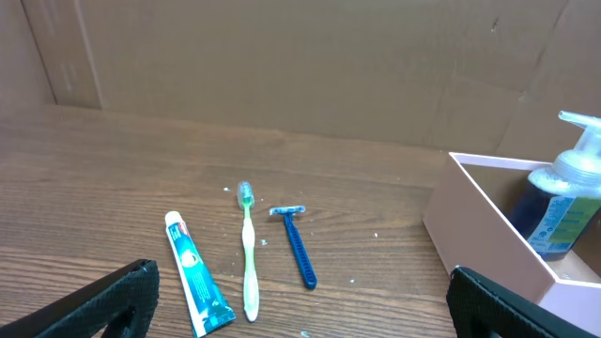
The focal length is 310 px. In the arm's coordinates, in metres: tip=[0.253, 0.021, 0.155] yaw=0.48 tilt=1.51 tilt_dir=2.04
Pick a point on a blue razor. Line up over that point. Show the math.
Blue razor: at (286, 211)
Going straight down, the gripper lands: below the picture
Error right in the picture: about 0.001 m
Error up in the picture: about 0.232 m
Picture right, in the arm's axes = (cos(yaw), sin(yaw)) = (cos(0.48), sin(0.48)) = (0.887, 0.462)
Picture up, in the arm's axes = (-sin(yaw), cos(yaw)) = (-0.462, 0.887)
Move = error right * picture right + error up * picture up = 0.001 * (0.887, 0.462) + 0.232 * (-0.462, 0.887) = (-0.106, 0.206) m
Target = tip + move = (0.253, 0.021) + (-0.106, 0.206) = (0.147, 0.227) m
Length of the move = sqrt((-0.106)^2 + 0.206^2) = 0.232 m
Already lined up (within 0.02 m)? 0.232 >= 0.02, so no
